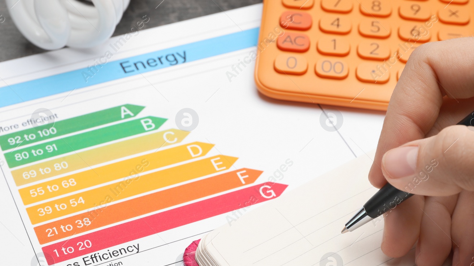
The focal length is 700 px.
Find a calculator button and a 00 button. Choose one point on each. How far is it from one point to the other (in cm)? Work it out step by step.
Calculator button: pixel (333, 46), depth ≈ 30.4 cm
00 button: pixel (331, 69), depth ≈ 30.0 cm
Gap across the image ≈ 1.1 cm
Depth gap = 30.4 - 30.0 = 0.4 cm
Distance = √(gap across the image² + depth gap²) = √(1.1² + 0.4²) = 1.2 cm
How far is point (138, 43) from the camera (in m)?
0.314
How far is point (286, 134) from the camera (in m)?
0.291
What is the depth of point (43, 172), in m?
0.275
